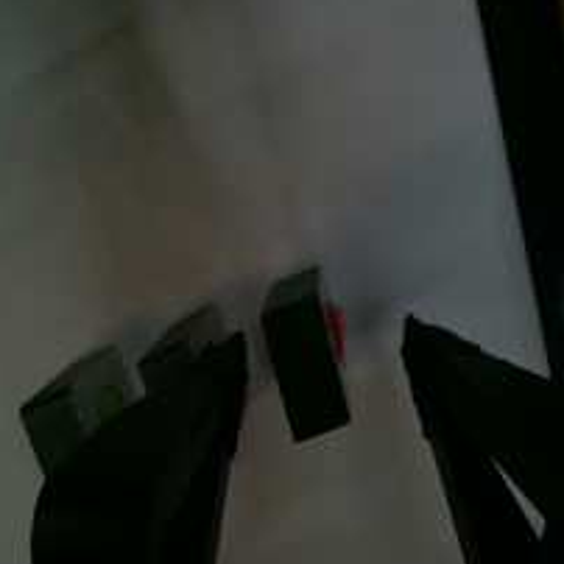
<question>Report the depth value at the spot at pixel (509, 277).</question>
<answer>0.176 m</answer>
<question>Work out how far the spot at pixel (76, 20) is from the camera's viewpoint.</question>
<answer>0.183 m</answer>
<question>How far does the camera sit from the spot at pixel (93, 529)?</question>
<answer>0.071 m</answer>
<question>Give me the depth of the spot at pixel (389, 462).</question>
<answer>0.191 m</answer>
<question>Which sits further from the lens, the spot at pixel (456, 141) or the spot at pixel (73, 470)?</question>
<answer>the spot at pixel (456, 141)</answer>
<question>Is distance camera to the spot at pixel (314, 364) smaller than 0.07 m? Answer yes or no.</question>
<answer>no</answer>
